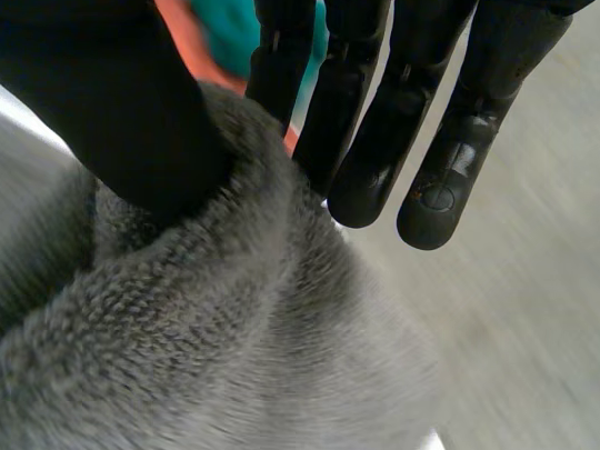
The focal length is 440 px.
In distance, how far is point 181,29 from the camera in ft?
1.620

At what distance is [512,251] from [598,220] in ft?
0.347

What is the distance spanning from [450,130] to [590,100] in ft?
2.037

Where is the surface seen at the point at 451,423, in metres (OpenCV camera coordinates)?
(0.200, 0.263, 0.571)

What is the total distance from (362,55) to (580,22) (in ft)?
2.250

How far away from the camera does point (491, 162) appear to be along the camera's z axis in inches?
25.61

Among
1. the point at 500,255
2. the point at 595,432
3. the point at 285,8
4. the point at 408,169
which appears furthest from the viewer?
the point at 408,169

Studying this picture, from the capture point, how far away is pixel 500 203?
0.627m

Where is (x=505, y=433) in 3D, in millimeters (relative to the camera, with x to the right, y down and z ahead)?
(254, 259, 536)

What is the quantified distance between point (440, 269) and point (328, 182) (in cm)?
55.0

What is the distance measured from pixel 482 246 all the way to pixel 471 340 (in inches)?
5.23

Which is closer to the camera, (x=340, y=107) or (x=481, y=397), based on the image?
(x=340, y=107)

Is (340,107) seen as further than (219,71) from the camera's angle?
No

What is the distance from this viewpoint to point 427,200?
115 millimetres

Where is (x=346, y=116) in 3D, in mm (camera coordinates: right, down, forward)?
(14, -33, 135)

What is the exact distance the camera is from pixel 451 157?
0.115 metres

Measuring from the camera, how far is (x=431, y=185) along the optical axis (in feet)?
0.378

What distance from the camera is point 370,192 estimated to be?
126mm

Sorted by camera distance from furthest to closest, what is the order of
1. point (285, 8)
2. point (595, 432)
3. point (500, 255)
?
1. point (500, 255)
2. point (595, 432)
3. point (285, 8)

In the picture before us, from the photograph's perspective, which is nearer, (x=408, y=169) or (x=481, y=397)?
(x=481, y=397)

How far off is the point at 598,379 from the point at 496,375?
0.110 m

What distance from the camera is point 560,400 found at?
517 mm

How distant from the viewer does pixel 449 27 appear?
11.2cm
